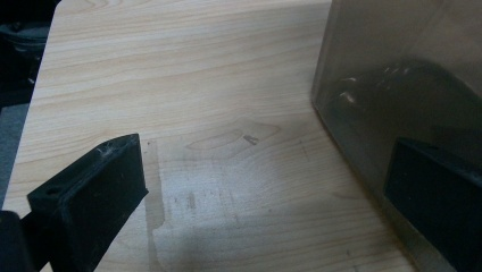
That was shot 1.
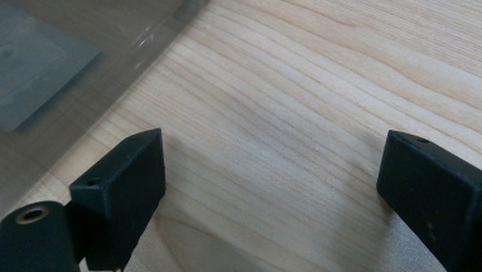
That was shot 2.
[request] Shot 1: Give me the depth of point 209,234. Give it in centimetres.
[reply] 12.8
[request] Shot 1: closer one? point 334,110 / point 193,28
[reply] point 334,110
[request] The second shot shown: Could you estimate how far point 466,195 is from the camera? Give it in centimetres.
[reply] 6.0
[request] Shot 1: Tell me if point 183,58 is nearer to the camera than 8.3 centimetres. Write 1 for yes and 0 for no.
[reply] 0
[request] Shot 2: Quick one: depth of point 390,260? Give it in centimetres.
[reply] 8.9
